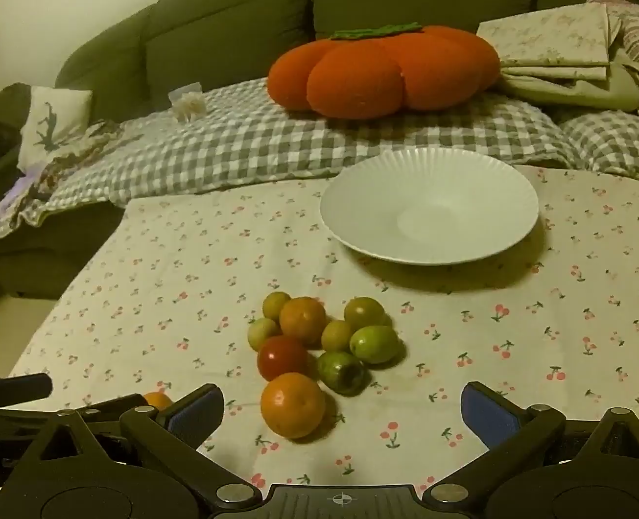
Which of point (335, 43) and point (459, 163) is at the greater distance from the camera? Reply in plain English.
For point (335, 43) versus point (459, 163), the deeper object is point (335, 43).
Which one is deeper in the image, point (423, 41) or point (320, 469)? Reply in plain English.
Of point (320, 469) and point (423, 41), the camera is farther from point (423, 41).
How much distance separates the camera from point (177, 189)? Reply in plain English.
The distance from the camera to point (177, 189) is 55.1 cm.
